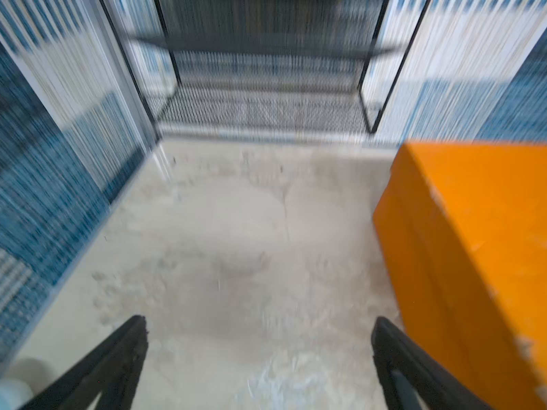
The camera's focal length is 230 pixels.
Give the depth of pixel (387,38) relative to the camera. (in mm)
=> 352
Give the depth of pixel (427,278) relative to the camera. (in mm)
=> 201
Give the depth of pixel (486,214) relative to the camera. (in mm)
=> 176
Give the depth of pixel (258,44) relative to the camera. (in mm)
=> 337
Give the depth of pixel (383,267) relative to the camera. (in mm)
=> 278
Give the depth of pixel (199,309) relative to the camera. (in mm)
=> 243
